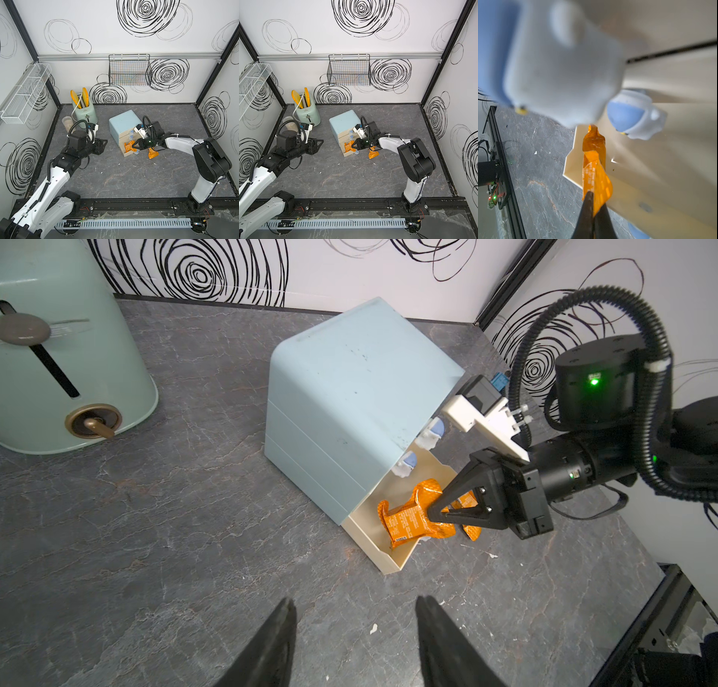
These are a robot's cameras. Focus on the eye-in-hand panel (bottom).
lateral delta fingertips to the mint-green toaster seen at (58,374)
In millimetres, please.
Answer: 233 mm left to line up with the mint-green toaster seen at (58,374).
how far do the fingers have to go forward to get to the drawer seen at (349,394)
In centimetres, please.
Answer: 14.4 cm forward.
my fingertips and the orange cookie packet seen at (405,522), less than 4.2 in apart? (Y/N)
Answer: N
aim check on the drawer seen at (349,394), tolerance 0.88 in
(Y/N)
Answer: N
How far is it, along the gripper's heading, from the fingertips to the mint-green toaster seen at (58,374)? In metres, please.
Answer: Approx. 0.143 m.
